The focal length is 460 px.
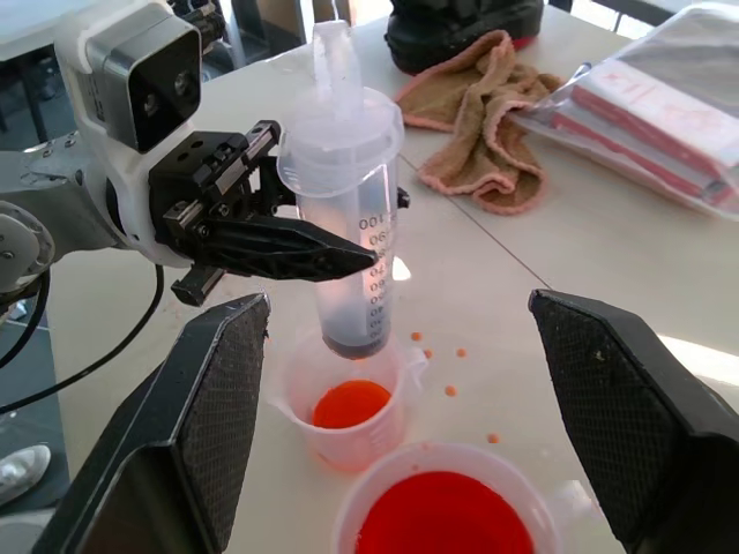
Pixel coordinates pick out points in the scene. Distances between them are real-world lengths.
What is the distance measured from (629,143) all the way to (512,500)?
0.354 metres

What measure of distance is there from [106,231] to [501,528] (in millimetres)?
247

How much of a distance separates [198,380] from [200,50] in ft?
0.529

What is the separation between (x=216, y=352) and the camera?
7.1 centimetres

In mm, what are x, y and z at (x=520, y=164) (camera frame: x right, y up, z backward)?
(155, 111, -452)

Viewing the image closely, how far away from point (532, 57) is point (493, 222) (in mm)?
325

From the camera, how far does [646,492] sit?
0.208 feet

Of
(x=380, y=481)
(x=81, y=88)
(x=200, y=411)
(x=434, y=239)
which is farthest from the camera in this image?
(x=434, y=239)

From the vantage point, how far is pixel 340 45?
161mm

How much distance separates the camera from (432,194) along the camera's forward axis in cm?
47.0

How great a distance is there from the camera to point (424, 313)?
1.244 ft

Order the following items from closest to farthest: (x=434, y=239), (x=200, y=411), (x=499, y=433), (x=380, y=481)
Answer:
(x=200, y=411) < (x=380, y=481) < (x=499, y=433) < (x=434, y=239)

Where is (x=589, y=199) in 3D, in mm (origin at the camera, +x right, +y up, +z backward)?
(218, 75, -440)

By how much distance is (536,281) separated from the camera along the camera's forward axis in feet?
1.272

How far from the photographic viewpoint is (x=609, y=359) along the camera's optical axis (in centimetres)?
7.1

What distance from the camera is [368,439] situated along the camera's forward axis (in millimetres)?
266

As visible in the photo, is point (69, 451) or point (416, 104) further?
point (416, 104)

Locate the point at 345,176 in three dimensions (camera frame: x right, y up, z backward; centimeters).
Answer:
(-0.7, 3.9, -17.6)

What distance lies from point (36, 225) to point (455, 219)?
0.335m

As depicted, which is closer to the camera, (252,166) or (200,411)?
(200,411)

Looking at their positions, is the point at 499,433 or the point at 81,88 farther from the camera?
the point at 499,433

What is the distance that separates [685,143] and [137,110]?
428 mm

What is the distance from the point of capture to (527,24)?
23.91 inches
